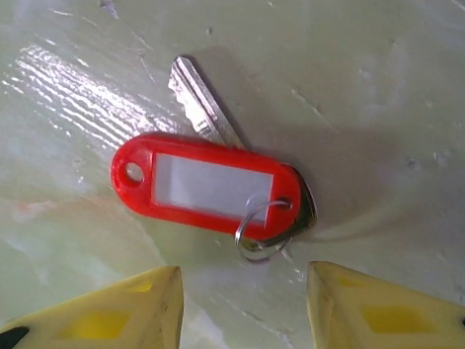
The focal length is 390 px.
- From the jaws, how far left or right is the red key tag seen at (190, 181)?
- About 14 mm to the left, I think.
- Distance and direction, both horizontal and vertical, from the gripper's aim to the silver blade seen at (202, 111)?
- 10 mm to the left and 37 mm up in the gripper's own frame.
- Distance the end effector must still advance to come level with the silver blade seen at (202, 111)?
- About 19 mm, forward only.
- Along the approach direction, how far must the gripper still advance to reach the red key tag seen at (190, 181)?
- Approx. 16 mm.
